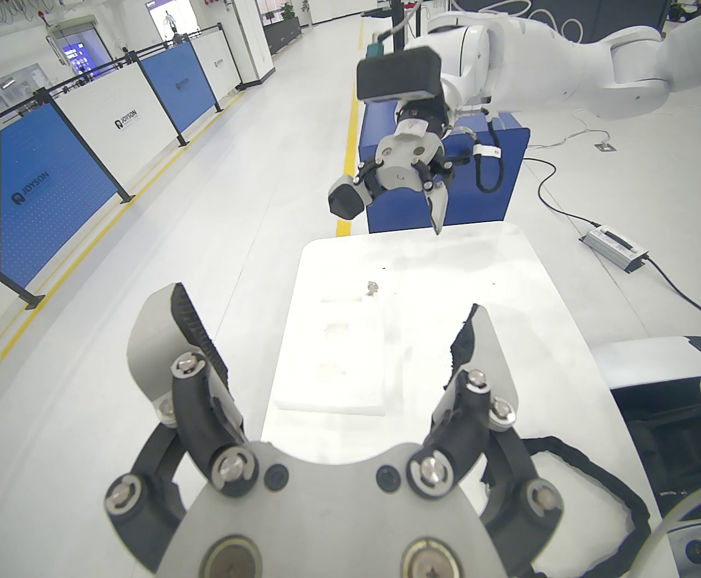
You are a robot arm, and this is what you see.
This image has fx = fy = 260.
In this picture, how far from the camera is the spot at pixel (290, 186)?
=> Around 2276 mm.
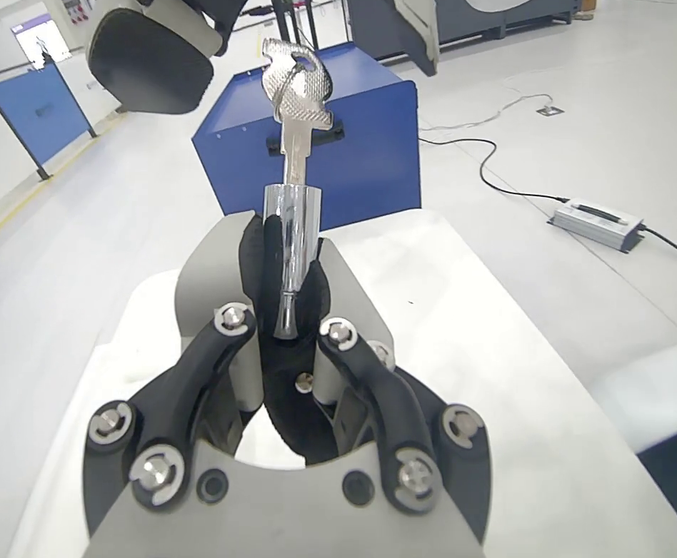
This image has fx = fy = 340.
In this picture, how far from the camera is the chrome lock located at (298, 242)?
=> Around 106 mm.
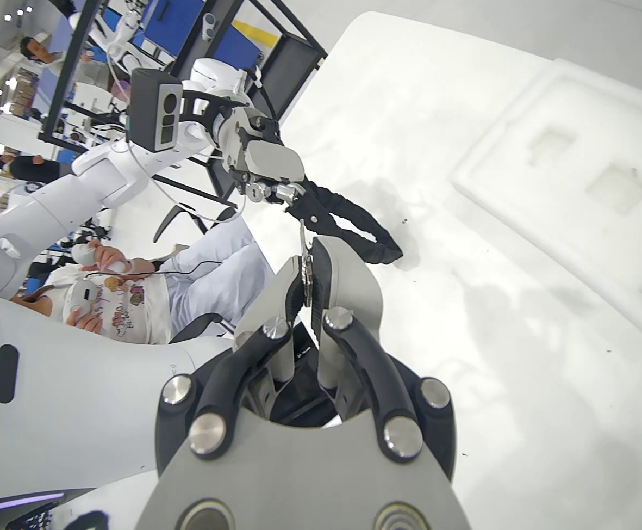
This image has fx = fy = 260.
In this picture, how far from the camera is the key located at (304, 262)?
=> Around 121 mm.
